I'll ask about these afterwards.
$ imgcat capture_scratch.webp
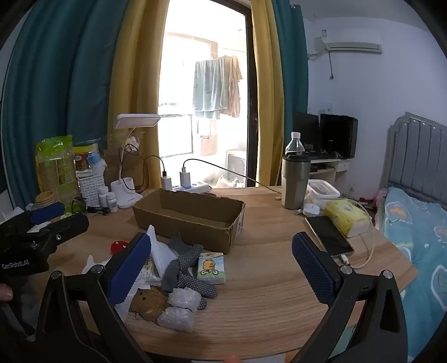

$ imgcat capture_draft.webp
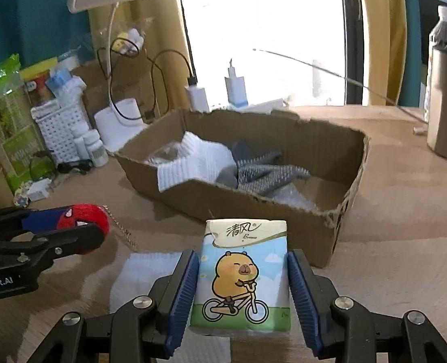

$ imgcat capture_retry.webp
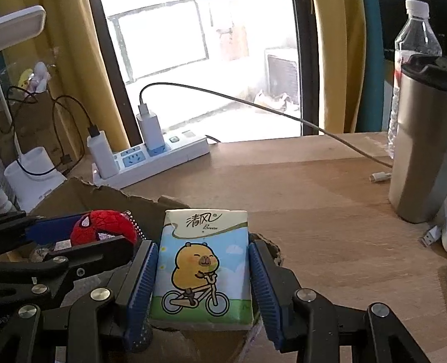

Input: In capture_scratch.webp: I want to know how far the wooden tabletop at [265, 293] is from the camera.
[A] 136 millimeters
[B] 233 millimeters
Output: [B] 233 millimeters
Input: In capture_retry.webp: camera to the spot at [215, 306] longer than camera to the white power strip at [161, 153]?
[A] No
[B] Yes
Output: [A] No
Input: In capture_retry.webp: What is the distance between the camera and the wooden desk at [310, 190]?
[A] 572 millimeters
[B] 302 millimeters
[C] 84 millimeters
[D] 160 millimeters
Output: [B] 302 millimeters
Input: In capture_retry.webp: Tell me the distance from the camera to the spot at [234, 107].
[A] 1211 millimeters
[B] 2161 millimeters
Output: [B] 2161 millimeters
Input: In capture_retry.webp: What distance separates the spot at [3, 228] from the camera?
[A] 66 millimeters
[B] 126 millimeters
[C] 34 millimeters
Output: [B] 126 millimeters
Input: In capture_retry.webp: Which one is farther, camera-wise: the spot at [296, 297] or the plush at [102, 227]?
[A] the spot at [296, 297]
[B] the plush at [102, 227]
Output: [B] the plush at [102, 227]
